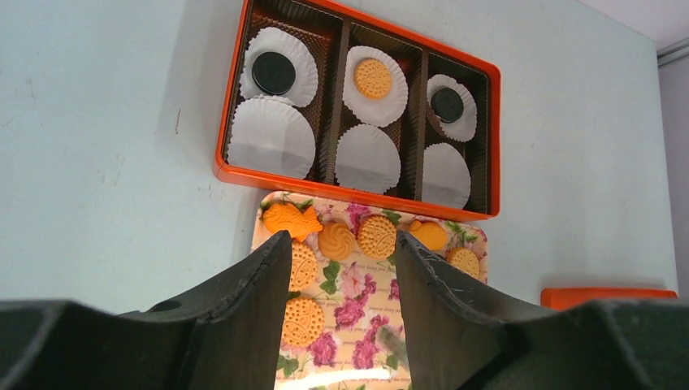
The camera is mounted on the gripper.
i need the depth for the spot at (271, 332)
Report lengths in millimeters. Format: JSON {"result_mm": 106}
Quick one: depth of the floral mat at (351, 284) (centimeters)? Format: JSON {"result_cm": 38.1}
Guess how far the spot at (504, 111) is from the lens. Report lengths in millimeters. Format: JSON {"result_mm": 520}
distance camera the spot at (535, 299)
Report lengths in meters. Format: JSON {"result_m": 0.491}
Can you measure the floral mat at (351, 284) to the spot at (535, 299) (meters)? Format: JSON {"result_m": 0.288}
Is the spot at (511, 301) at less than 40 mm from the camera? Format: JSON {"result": false}
